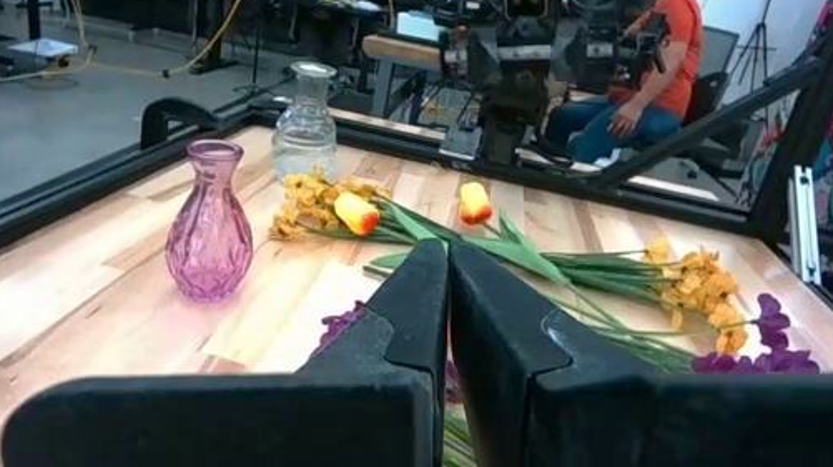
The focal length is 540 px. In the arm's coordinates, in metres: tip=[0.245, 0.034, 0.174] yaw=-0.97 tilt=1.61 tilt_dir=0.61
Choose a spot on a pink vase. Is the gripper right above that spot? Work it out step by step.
Pink vase: pixel (211, 240)
Going straight down, the gripper lands: below the image
Offset right in the image ≈ -0.115 m
Offset up in the image ≈ 0.237 m
Image right, in the arm's axes = (cos(yaw), sin(yaw)) = (cos(-0.97), sin(-0.97)) = (0.565, -0.825)
Image up, in the arm's axes = (-sin(yaw), cos(yaw)) = (0.825, 0.565)
Move = offset right × image right + offset up × image up = -0.115 × (0.565, -0.825) + 0.237 × (0.825, 0.565) = (0.131, 0.229) m
New position = tip + move = (0.245, 0.034) + (0.131, 0.229) = (0.376, 0.263) m
Distance to move = √(0.131² + 0.229²) = 0.264 m
Lined up (within 0.02 m)? 0.264 ≥ 0.02, so no
